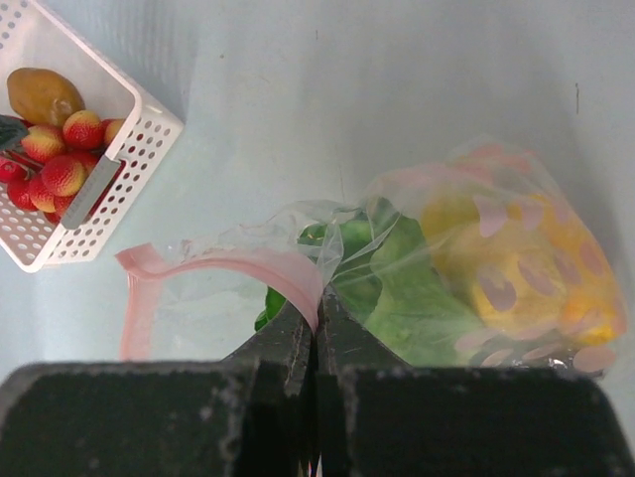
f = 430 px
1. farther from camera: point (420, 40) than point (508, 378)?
yes
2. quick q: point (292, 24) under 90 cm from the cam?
yes
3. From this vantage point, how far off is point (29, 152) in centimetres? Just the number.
41.1
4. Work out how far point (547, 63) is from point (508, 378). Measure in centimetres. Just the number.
39.7
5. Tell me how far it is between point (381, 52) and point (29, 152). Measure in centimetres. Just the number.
35.2
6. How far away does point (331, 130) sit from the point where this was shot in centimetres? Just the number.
41.0
